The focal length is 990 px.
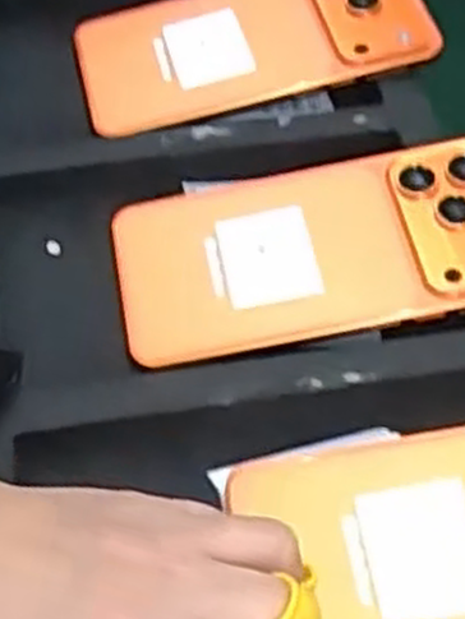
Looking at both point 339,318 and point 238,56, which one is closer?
point 339,318

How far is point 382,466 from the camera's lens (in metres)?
0.365

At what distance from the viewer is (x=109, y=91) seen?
0.454m

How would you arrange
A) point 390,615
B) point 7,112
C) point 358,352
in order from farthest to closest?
1. point 7,112
2. point 358,352
3. point 390,615

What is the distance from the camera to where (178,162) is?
16.95 inches

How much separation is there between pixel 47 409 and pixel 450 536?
5.69 inches

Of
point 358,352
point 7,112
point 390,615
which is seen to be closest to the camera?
point 390,615

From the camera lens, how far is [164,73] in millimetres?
457

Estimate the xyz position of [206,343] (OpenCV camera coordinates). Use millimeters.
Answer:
(-10, 13, 388)

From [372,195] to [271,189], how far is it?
0.137ft

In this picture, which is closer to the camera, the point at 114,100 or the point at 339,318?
the point at 339,318

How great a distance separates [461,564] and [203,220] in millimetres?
163

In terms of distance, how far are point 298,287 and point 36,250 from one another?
0.369 ft

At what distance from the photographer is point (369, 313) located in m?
0.391

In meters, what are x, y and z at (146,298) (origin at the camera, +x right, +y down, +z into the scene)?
(-0.035, -0.005, 0.398)

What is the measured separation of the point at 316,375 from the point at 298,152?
0.355 feet

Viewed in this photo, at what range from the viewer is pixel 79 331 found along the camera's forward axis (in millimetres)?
394

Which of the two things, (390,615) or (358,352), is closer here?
(390,615)

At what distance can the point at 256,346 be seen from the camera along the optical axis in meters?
0.387

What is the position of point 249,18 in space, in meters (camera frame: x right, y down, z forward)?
(0.009, -0.140, 0.469)

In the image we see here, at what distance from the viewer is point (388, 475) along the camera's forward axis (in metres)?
0.363

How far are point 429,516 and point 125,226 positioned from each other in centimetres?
16.5

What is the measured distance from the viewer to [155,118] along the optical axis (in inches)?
17.54
